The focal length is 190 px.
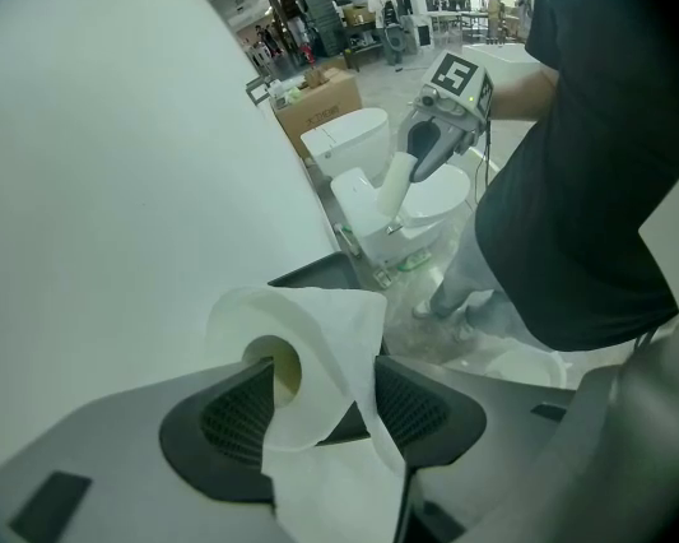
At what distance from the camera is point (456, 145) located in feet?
0.74

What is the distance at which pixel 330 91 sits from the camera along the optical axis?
1.25 meters

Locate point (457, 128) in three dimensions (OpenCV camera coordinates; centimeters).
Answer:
(16.6, -19.4, 20.6)

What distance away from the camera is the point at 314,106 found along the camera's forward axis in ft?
4.34

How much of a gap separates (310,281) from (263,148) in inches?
20.10

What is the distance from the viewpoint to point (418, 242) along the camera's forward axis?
3.536ft

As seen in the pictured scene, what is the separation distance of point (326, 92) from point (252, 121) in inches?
49.44

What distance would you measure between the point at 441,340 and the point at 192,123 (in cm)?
138.6

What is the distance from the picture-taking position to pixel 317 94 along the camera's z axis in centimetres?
124.3

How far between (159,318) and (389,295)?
1.24 m

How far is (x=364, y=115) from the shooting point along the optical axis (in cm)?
119.5

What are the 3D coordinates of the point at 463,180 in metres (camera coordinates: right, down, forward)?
(0.679, -0.490, 0.902)

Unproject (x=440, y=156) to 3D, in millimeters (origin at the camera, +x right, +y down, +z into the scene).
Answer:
(143, -160, 231)

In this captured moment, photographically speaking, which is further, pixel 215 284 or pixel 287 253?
pixel 287 253

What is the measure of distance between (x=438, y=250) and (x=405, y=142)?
1.20 meters

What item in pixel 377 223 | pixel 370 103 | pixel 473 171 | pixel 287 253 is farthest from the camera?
pixel 370 103

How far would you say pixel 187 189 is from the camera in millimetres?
142

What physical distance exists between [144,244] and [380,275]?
4.035 ft

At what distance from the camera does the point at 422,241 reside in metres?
1.09

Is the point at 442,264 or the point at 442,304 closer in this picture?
the point at 442,304

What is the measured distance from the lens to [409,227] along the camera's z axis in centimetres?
92.4

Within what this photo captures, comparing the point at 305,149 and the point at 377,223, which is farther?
the point at 305,149

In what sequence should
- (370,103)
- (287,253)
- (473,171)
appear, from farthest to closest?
(370,103) > (473,171) > (287,253)
